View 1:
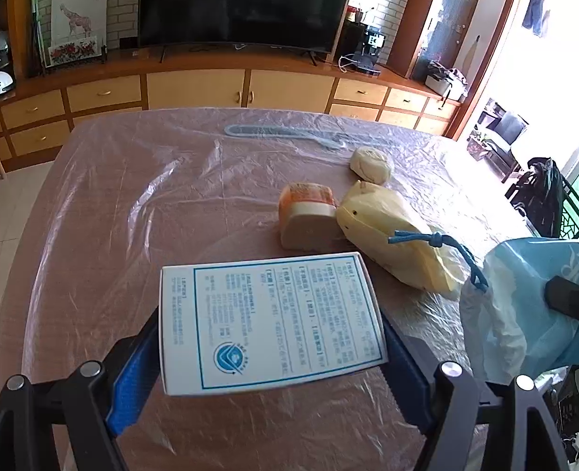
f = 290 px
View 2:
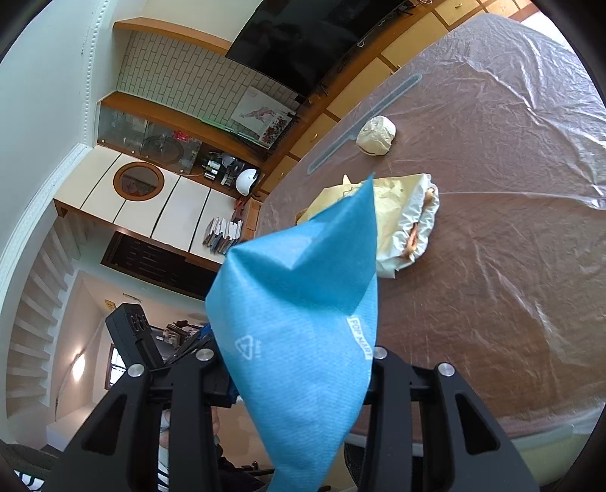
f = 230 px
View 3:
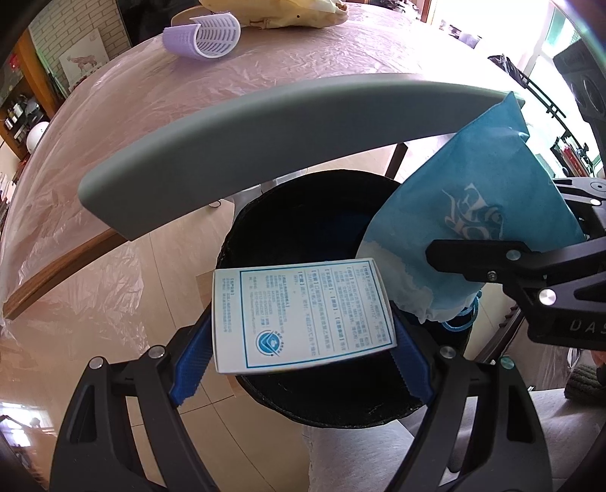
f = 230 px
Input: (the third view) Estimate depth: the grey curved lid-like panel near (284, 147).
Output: Looks like 8.3 cm.
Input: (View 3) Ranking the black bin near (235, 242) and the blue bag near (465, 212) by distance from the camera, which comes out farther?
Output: The black bin is the farther one.
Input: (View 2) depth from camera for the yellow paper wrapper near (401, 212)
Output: Close to 17.0 cm.
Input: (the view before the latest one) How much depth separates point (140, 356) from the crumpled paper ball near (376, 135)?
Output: Roughly 6.3 cm.
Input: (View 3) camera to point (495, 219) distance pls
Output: Maybe 7.2 cm.
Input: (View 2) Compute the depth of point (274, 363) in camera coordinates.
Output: Close to 6.1 cm.
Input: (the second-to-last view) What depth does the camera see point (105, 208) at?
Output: Its depth is about 157.5 cm.
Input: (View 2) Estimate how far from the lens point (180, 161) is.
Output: It's 214.1 cm away.
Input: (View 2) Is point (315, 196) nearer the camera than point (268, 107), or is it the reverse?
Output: Point (315, 196) is closest.
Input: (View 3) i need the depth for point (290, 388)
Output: Maybe 17.4 cm.
